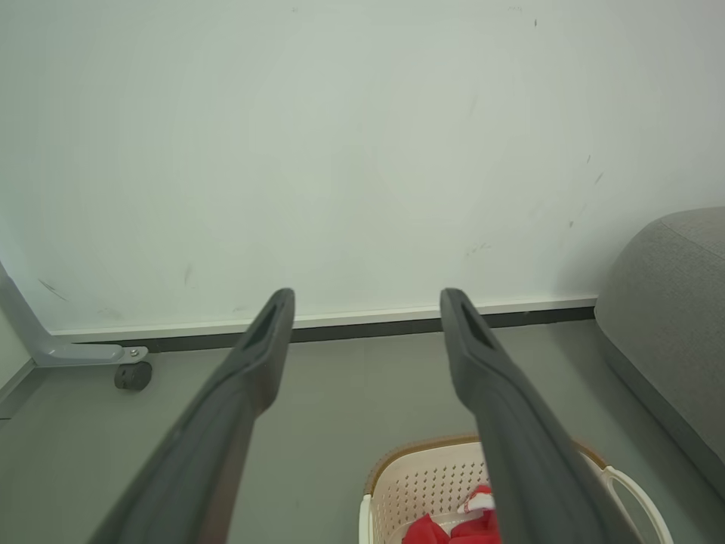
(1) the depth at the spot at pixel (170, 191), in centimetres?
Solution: 62 centimetres from the camera.
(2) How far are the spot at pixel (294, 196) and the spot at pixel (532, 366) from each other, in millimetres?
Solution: Somewhere around 579 millimetres.
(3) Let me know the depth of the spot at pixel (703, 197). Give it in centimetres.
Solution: The spot at pixel (703, 197) sits about 73 centimetres away.
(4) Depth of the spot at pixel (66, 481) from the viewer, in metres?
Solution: I'd say 0.54 metres.
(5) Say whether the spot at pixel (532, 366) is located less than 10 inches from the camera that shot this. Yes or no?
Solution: No.
